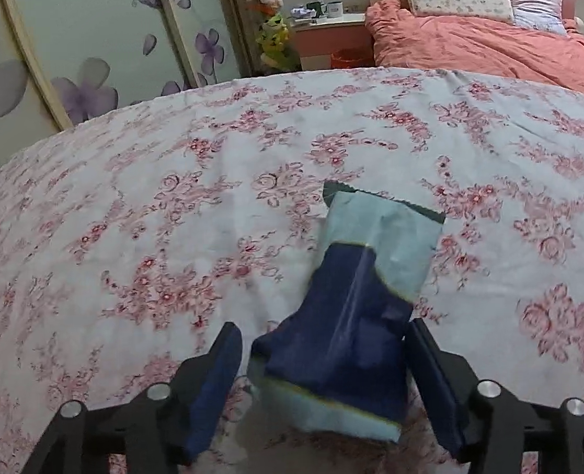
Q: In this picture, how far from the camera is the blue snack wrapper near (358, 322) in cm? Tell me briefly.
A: Somewhere near 10.1 centimeters.
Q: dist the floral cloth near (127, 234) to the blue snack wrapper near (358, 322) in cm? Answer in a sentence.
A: They're about 16.5 centimeters apart.
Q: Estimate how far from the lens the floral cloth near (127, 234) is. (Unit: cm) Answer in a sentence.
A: The depth is 19.6 centimeters.
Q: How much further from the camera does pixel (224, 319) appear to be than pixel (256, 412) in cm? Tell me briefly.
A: by 3.0 centimeters
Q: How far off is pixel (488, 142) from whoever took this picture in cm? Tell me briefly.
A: 18.8 centimeters.
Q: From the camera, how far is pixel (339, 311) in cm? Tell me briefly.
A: 9.9 centimeters or so.
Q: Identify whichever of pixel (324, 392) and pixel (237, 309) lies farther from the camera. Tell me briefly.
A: Pixel (237, 309), I'd say.
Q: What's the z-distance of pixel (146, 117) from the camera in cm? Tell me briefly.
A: Roughly 32.5 centimeters from the viewpoint.
